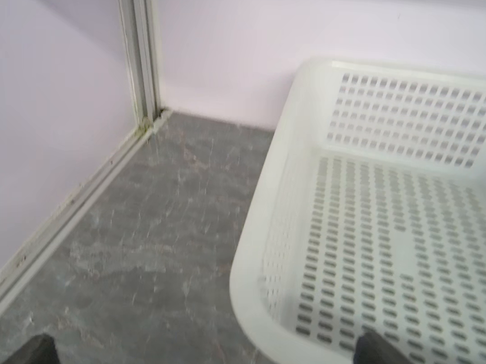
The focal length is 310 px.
1. What's the spacing between the jaw tips and the white basket at (258, 213)?
0.109 metres.
